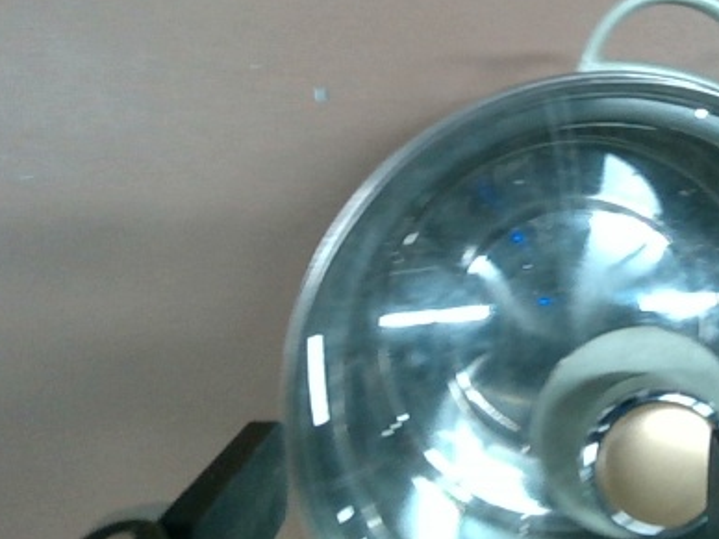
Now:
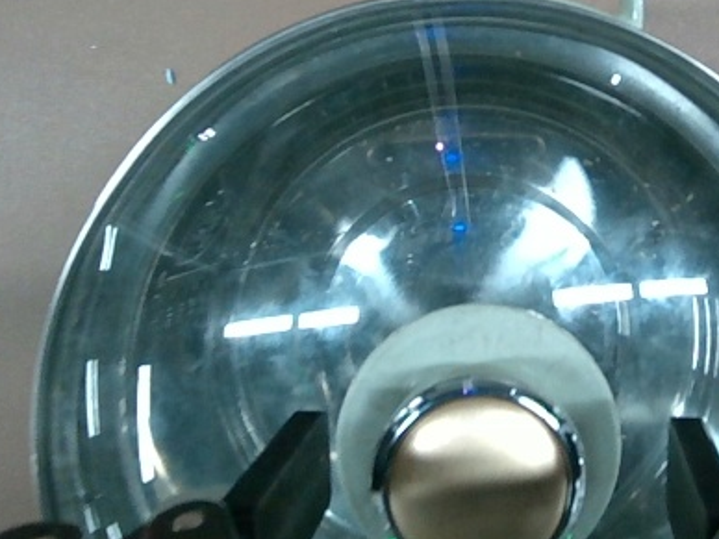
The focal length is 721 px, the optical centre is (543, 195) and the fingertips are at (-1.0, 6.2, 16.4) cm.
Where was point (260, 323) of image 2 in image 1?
[409, 316]
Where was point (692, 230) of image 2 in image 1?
out of view
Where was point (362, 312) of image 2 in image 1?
[491, 310]
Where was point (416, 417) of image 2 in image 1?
[617, 415]
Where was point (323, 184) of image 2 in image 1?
[461, 201]
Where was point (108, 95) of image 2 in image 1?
[268, 107]
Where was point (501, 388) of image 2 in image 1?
[667, 393]
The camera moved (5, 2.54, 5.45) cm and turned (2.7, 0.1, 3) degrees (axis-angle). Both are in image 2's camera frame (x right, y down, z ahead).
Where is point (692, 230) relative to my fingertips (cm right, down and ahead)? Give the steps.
Same point in image 1: out of view, so can't triangulate
Estimated depth: about 25.9 cm
Right of the camera = (x - centre x) * depth / focal length = (692 - 543) * 25.9 / 721 = 5.4 cm
Down from the camera = (y - centre y) * depth / focal length = (230 - 195) * 25.9 / 721 = 1.3 cm
From the fingertips = (right, down, depth) - fingertips = (5.4, 1.3, 25.9) - (-1.0, 6.2, 16.4) = (6.4, -4.9, 9.5) cm
If I closed now, would that point be between the fingertips? no
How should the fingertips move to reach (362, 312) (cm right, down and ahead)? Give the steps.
Same point in image 1: (491, 310)
Lens distortion: small
Corrected for the turn = (491, 310) rotated by (-2.7, -0.1, -3) degrees = (496, 348)
Disparity in x = 496 - 362 = 134 px
Pixels from centre = 496 - 543 = -47 px
Depth = (focal length * move right - pixels from centre * move ahead) / disparity = (721 * 5 - (-47) * 5.45) / 134 = (3605 - (-256.15)) / 134 = 3861.15 / 134 = 28.8 cm
Right of the camera = (x - centre x) * depth / focal length = (362 - 543) * 28.8 / 721 = -7.2 cm
Down from the camera = (y - centre y) * depth / focal length = (312 - 195) * 28.8 / 721 = 4.7 cm
From the fingertips = (right, down, depth) - fingertips = (-7.2, 4.7, 28.8) - (-1.0, 6.2, 16.4) = (-6.2, -1.5, 12.4) cm
If I closed now, would that point be between the fingertips? no
